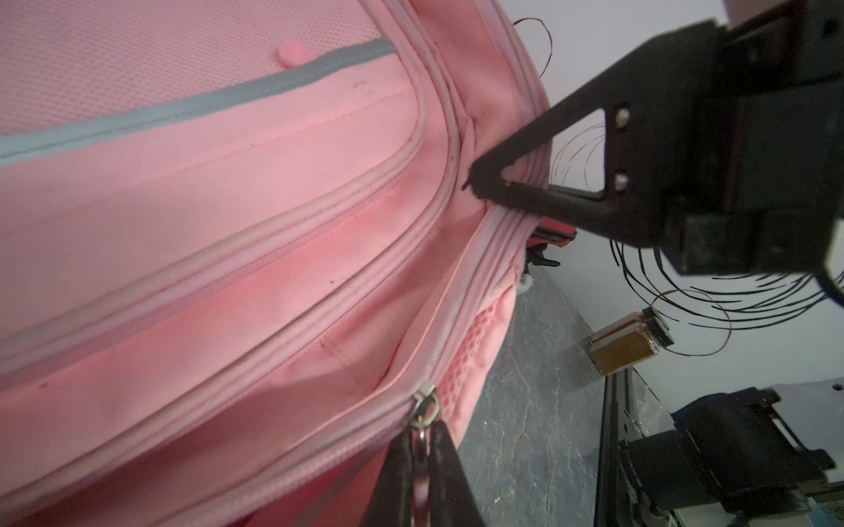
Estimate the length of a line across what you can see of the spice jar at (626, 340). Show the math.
Physical size ≈ 6.8 cm
Opposite edges: (617, 321), (638, 363)
Size in pixels = sqrt((638 - 617)^2 + (363 - 321)^2) = 47 px
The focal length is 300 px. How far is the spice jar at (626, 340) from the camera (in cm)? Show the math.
Distance = focal length * physical size / size in pixels = 300 * 6.8 / 47 = 43.4 cm
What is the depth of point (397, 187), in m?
0.142
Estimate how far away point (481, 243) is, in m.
0.127
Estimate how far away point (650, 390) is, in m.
0.551
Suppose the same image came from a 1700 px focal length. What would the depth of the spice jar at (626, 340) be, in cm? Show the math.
Distance = focal length * physical size / size in pixels = 1700 * 6.8 / 47 = 246.0 cm
